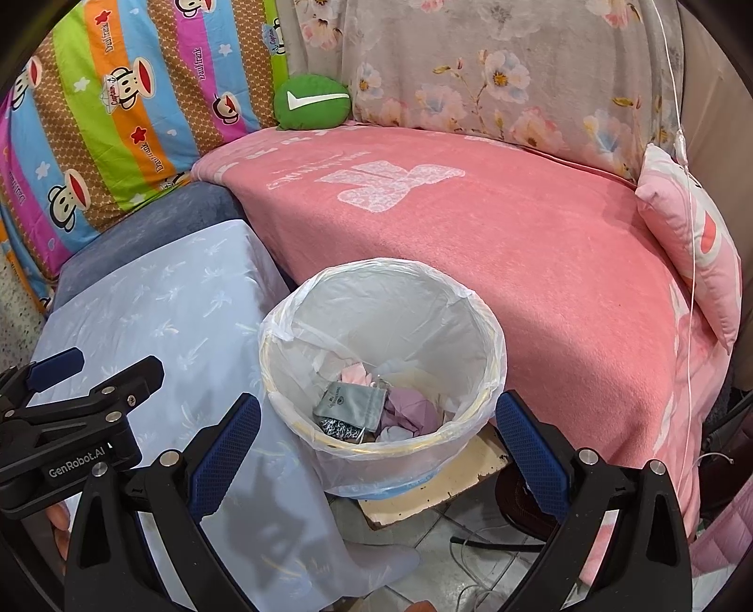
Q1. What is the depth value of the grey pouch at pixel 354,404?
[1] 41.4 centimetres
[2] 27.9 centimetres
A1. [1] 41.4 centimetres

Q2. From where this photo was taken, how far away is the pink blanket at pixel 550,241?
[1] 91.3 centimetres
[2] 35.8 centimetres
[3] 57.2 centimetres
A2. [2] 35.8 centimetres

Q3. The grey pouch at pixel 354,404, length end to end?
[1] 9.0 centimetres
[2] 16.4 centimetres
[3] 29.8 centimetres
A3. [1] 9.0 centimetres

